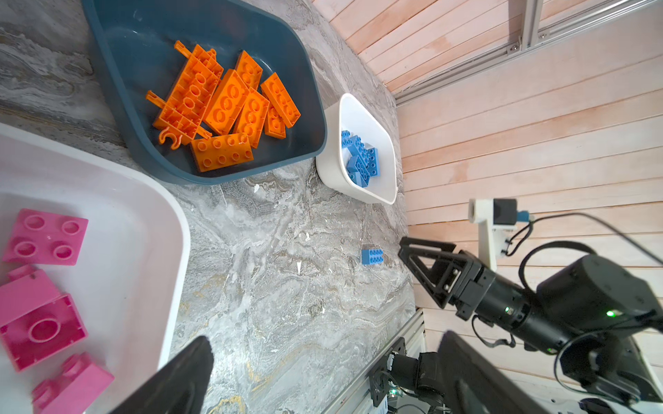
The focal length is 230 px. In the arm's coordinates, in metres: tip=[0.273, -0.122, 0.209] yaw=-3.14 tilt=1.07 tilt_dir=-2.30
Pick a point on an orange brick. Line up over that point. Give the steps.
Orange brick: at (272, 87)
Where the gripper would land: (156, 309)
Offset right in the image ~ 0.085 m
Offset up in the image ~ 0.263 m
Image right, in the arm's axes = (cos(yaw), sin(yaw)) = (cos(-3.14), sin(-3.14)) = (-1.000, -0.002)
Image up, in the arm's axes = (-sin(yaw), cos(yaw)) = (0.002, -1.000)
Move = offset right * image right + offset up * image up = 0.085 * (-1.000, -0.002) + 0.263 * (0.002, -1.000) = (-0.084, -0.263) m
Goal = tip + move = (0.273, -0.122) + (-0.084, -0.263) = (0.189, -0.385) m
Length of the move = sqrt((-0.084)**2 + (-0.263)**2) = 0.276 m
Lined up to begin with (within 0.02 m)? 0.276 >= 0.02, so no
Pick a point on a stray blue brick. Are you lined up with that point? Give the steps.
Stray blue brick: at (371, 256)
Where the gripper would land: (156, 309)
Offset right in the image ~ 0.397 m
Offset up in the image ~ 0.066 m
Image right, in the arm's axes = (cos(yaw), sin(yaw)) = (cos(-3.14), sin(-3.14)) = (-1.000, -0.002)
Image up, in the arm's axes = (-sin(yaw), cos(yaw)) = (0.002, -1.000)
Move = offset right * image right + offset up * image up = 0.397 * (-1.000, -0.002) + 0.066 * (0.002, -1.000) = (-0.397, -0.067) m
Goal = tip + move = (0.273, -0.122) + (-0.397, -0.067) = (-0.124, -0.189) m
Length of the move = sqrt((-0.397)**2 + (-0.067)**2) = 0.403 m
Lined up (within 0.02 m)? 0.403 >= 0.02, so no
